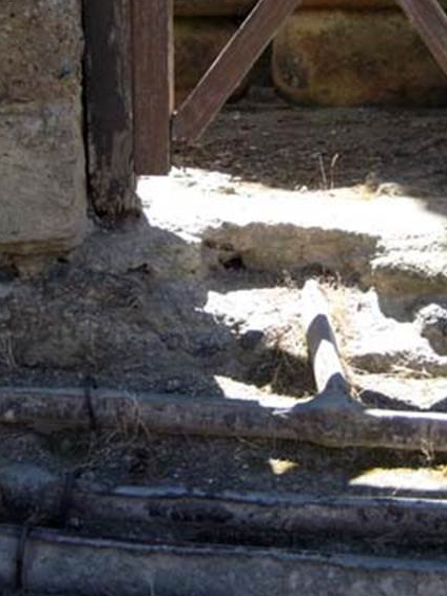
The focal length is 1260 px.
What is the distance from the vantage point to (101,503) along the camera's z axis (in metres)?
2.25

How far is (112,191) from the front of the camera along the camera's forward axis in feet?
9.29

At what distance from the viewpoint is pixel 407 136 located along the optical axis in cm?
396

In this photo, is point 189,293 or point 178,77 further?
point 178,77

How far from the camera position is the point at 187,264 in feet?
9.29

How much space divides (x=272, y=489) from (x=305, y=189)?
1.21 metres

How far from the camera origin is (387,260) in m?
2.82

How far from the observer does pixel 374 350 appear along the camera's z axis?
107 inches

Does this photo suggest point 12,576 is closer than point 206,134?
Yes

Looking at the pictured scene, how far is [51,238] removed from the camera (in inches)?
109

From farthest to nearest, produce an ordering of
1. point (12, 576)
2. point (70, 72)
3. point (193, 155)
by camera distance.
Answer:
point (193, 155), point (70, 72), point (12, 576)

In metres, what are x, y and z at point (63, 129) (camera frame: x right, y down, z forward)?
(-0.34, -0.36, 2.70)

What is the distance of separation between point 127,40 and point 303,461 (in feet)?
3.27

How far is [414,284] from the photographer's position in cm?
280

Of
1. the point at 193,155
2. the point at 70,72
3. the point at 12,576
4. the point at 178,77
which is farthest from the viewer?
the point at 178,77

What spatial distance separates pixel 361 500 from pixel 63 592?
526mm

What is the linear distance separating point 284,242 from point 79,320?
505 mm

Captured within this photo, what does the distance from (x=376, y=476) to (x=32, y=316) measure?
85cm

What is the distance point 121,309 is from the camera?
277cm

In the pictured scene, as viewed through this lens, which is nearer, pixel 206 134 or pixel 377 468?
pixel 377 468

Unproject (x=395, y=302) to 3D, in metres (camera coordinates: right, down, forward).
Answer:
(0.39, 0.01, 2.83)

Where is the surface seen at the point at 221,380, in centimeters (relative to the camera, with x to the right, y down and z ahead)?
(0, 17, 271)

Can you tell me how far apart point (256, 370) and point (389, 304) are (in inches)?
13.8
